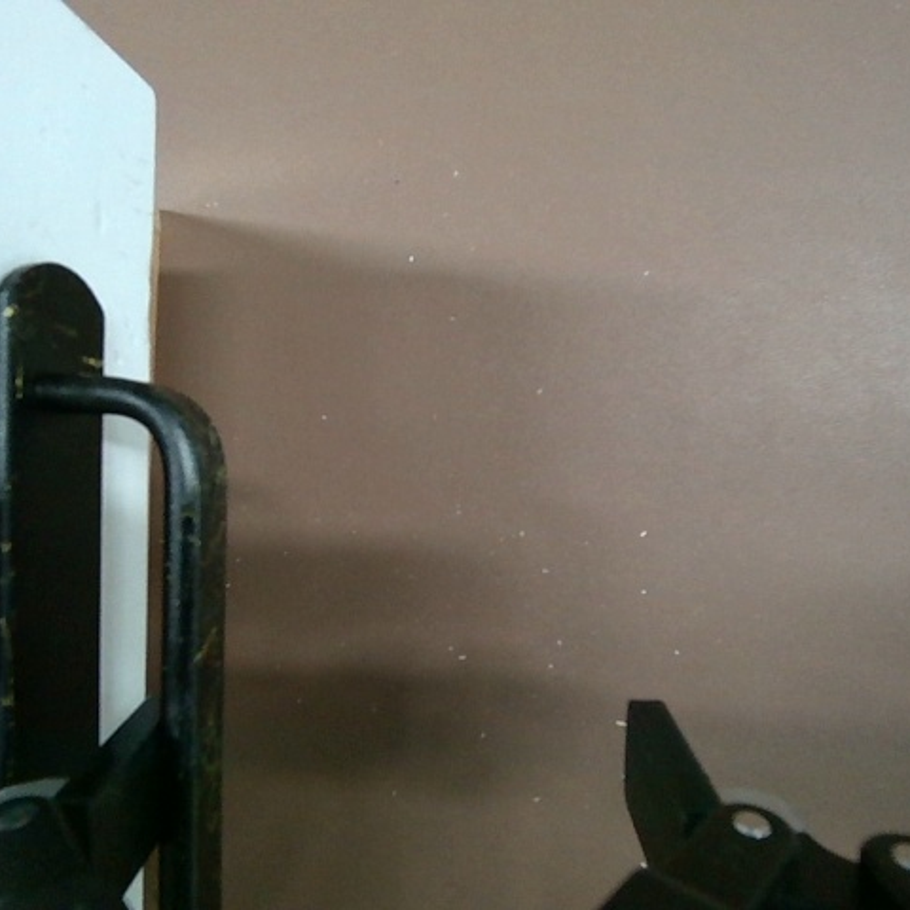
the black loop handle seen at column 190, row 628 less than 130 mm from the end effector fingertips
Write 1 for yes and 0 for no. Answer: 1
